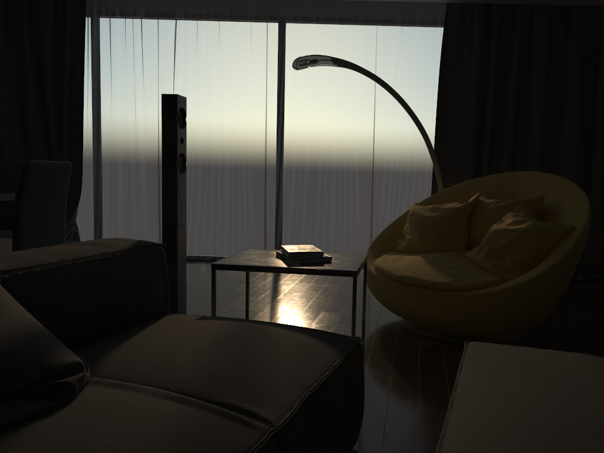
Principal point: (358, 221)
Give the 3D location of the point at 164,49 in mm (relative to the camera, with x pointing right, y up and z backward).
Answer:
(-1950, 1718, -5199)

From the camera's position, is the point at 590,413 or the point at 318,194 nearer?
the point at 590,413

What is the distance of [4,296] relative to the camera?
1.21 metres

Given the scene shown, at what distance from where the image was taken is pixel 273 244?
5356 mm

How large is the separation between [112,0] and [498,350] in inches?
206

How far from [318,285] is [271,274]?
0.62 metres

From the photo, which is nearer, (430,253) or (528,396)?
(528,396)

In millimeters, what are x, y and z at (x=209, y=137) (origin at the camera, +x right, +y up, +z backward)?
(-1515, 848, -5264)

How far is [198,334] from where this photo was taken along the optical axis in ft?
5.17

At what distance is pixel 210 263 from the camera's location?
5.23 meters

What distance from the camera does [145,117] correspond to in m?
5.28

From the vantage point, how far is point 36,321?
122 cm

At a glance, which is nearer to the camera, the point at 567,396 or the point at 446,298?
the point at 567,396

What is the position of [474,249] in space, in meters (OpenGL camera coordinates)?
(0.70, -0.17, -3.14)

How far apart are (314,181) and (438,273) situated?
103 inches

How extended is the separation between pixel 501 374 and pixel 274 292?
2.87 meters

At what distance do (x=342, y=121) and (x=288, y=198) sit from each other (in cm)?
96

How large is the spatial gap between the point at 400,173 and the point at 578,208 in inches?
98.4

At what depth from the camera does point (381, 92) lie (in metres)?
5.21

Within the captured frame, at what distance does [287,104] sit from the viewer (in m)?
5.22

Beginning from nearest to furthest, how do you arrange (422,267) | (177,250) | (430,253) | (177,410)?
(177,410) → (177,250) → (422,267) → (430,253)

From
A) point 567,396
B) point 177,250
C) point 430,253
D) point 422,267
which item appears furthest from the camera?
point 430,253

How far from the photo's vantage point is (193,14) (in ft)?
17.1
